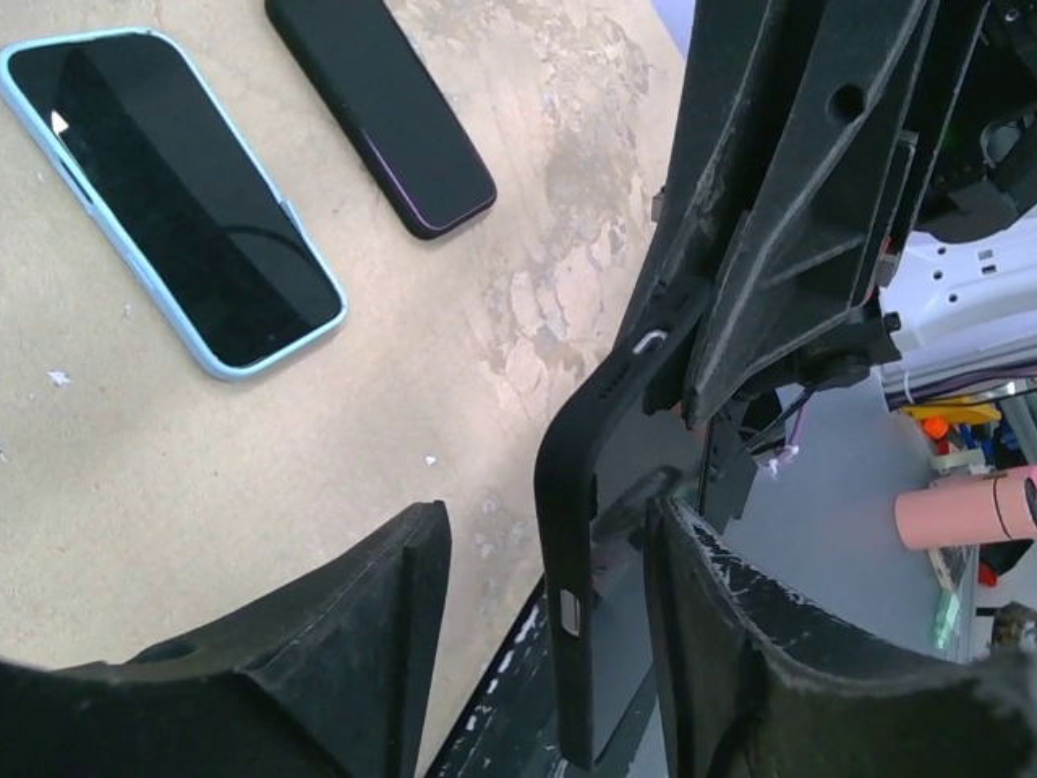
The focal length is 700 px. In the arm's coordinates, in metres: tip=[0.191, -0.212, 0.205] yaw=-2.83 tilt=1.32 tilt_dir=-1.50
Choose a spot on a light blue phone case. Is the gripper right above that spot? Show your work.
Light blue phone case: at (38, 130)
Where the gripper would land: (549, 513)
Gap right in the image ≈ -0.106 m
Gap up in the image ≈ 0.161 m
Image right, in the arm's axes = (cos(yaw), sin(yaw)) = (cos(-2.83), sin(-2.83)) = (-0.952, -0.307)
Image up, in the arm's axes = (-sin(yaw), cos(yaw)) = (0.307, -0.952)
Move = gap right × image right + gap up × image up = -0.106 × (-0.952, -0.307) + 0.161 × (0.307, -0.952) = (0.150, -0.121) m
Goal = tip + move = (0.191, -0.212) + (0.150, -0.121) = (0.341, -0.333) m
Distance to move = √(0.150² + (-0.121)²) = 0.193 m
Lined up (within 0.02 m)? 0.193 ≥ 0.02, so no
